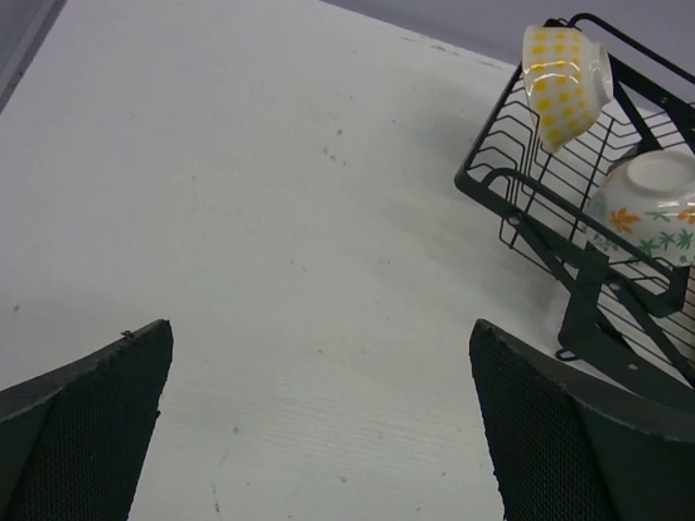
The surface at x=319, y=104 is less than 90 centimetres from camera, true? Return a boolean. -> true
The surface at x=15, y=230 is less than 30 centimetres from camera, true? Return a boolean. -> false
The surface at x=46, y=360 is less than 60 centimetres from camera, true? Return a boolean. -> true
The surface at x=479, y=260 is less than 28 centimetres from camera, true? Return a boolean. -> false
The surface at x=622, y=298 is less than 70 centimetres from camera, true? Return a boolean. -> true
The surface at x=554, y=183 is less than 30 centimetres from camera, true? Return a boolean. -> false
